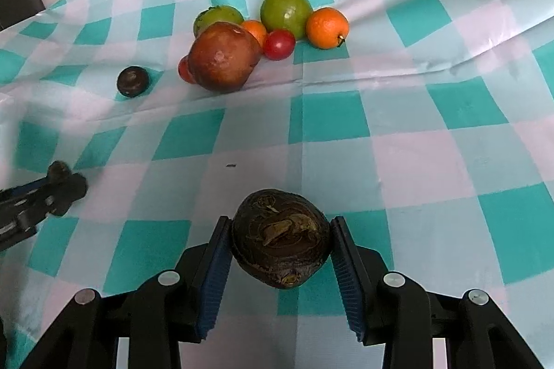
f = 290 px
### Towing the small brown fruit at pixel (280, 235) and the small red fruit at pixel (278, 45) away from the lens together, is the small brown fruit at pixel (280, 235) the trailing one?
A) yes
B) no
A

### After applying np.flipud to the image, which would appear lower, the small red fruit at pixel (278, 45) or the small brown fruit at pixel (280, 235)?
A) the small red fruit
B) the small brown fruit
A

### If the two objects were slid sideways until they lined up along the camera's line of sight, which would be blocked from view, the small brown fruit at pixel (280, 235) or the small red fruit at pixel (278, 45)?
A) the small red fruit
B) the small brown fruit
A

